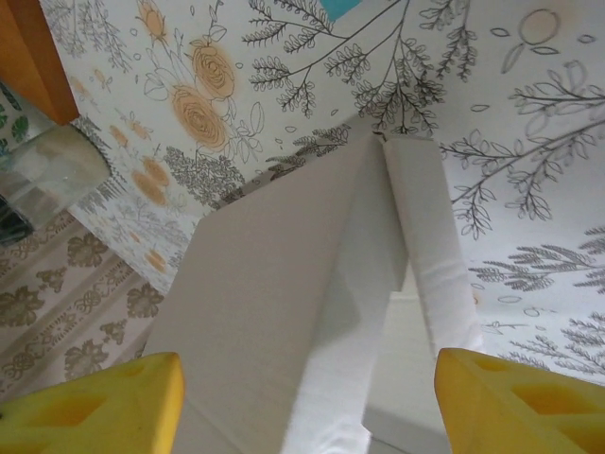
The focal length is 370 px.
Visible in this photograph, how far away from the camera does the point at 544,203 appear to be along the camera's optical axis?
13.2cm

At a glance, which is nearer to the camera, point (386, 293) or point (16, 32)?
point (386, 293)

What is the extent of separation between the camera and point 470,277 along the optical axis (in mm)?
181

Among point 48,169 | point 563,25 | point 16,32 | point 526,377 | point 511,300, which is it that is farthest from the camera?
point 48,169

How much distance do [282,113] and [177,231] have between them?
241mm

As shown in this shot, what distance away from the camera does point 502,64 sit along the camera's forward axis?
10.9cm

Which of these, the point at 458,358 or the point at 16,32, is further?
the point at 16,32

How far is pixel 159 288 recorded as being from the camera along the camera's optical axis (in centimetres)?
62.2

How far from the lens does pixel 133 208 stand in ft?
1.322

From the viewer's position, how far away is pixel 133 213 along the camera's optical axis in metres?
0.414

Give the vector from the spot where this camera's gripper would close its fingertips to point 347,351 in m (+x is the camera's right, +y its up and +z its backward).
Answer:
(0.010, 0.001, -0.009)

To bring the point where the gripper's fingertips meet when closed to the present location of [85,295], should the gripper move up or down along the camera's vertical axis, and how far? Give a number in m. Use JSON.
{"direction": "down", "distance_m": 0.089}

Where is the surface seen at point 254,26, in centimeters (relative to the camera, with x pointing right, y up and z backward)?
(-2.1, 8.1, -14.9)

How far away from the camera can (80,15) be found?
0.210 m

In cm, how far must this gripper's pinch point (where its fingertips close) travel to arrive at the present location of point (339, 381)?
1.2

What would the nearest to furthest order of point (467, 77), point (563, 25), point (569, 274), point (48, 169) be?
point (563, 25) < point (467, 77) < point (569, 274) < point (48, 169)

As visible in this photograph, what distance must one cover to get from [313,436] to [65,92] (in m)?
0.309

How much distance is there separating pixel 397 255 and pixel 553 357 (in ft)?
0.433

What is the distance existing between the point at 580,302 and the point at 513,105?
0.094 metres

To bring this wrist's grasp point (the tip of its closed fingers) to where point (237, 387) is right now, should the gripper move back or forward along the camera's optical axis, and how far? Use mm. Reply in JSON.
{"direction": "forward", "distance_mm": 30}

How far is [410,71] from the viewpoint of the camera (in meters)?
0.126

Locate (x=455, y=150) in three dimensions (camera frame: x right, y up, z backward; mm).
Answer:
(56, 28, -138)

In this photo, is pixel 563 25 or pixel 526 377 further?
pixel 563 25

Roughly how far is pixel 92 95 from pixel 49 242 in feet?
1.649

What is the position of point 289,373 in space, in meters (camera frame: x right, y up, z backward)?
(-0.004, -0.041, -0.102)

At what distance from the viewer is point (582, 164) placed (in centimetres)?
11.6
